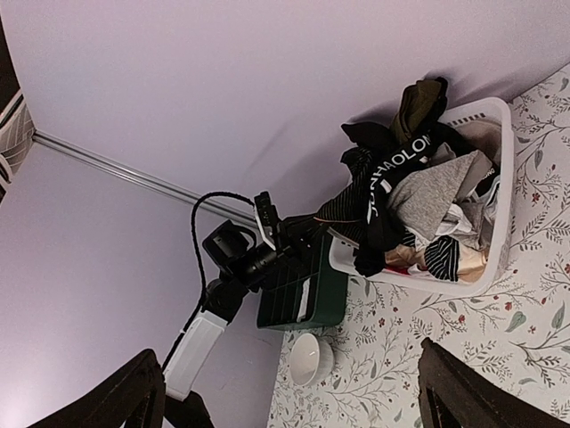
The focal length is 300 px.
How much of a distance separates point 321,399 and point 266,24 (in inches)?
28.07

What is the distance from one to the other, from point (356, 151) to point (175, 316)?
2.116 ft

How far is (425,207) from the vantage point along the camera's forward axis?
0.37m

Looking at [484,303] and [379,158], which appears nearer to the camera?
[484,303]

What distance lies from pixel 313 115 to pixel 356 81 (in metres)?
0.12

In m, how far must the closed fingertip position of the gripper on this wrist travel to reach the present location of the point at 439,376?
0.05

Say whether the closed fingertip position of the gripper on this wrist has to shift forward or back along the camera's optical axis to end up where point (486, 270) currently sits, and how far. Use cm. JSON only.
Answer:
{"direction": "forward", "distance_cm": 17.7}

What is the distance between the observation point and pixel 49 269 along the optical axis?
645mm

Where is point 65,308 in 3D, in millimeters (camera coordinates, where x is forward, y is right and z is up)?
(635, -590, -255)

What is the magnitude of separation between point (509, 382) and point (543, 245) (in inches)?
6.98

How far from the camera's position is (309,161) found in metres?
0.68

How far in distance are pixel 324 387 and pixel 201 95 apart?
65.2 centimetres

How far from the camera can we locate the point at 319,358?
0.54 metres

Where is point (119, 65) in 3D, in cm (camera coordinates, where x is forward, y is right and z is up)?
(48.6, -32.7, 28.7)

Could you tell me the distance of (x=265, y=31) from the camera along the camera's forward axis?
0.41 metres

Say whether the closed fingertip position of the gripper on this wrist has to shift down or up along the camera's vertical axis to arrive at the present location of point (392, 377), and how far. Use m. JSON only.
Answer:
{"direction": "down", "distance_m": 0.226}

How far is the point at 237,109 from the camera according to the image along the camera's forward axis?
1.855 ft

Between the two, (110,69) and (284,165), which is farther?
(284,165)

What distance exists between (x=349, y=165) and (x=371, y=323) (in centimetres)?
30.1

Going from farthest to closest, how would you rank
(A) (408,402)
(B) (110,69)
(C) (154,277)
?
(C) (154,277) > (B) (110,69) > (A) (408,402)

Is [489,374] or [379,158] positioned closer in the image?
[489,374]

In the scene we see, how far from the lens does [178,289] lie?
2.656ft

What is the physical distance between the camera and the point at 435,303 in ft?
1.41

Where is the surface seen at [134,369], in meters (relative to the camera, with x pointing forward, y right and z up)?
(0.077, -0.047, -0.048)

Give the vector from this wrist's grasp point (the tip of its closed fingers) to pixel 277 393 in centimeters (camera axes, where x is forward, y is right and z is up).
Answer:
(64.4, -2.7, -44.7)

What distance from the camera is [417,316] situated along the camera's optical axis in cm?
45.1

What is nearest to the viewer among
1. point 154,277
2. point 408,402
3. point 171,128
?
point 408,402
